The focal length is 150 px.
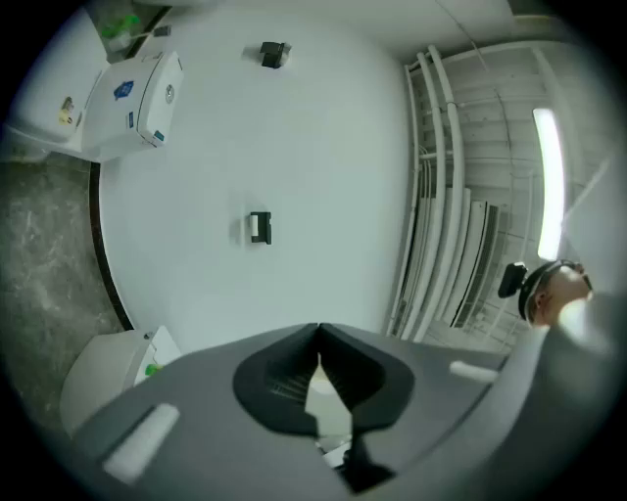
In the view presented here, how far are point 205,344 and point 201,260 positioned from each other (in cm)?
59.4

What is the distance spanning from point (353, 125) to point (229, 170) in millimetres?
901

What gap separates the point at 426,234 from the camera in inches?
50.18

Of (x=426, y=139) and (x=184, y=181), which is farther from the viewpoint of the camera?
(x=426, y=139)

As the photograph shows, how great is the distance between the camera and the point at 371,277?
1.280m

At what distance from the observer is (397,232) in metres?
1.316

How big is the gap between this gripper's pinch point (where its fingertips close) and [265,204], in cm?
77.2

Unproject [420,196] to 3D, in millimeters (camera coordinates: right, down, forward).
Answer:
(1087, -551, 1278)

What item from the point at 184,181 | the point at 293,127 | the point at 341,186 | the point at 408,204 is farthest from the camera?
the point at 408,204

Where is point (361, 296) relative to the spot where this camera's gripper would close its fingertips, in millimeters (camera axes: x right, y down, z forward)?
(413, 377, 1166)

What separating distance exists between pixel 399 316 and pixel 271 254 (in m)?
1.699

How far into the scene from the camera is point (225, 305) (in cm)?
77.5

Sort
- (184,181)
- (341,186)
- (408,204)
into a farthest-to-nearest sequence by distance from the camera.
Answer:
(408,204), (341,186), (184,181)

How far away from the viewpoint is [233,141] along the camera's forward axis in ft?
2.005

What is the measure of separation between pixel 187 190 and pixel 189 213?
11.9cm

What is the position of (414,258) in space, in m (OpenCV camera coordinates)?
(1.076, 0.097, 1.411)

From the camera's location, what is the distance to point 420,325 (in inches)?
48.16

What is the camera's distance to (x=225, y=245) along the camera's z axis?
720 mm

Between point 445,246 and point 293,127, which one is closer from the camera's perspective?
point 293,127

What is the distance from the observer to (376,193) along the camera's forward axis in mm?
1094

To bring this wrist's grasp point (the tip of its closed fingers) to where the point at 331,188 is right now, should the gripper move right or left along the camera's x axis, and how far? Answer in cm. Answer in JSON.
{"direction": "right", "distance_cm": 10.2}

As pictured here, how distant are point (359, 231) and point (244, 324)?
103.9 centimetres

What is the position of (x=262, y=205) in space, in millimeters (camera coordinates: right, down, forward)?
(-286, -239, 761)

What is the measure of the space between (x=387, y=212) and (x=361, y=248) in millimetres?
408

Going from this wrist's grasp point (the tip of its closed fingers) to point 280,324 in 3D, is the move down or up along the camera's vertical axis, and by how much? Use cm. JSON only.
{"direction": "down", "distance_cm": 47.7}

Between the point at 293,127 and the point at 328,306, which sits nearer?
the point at 293,127

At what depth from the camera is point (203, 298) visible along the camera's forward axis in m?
0.709
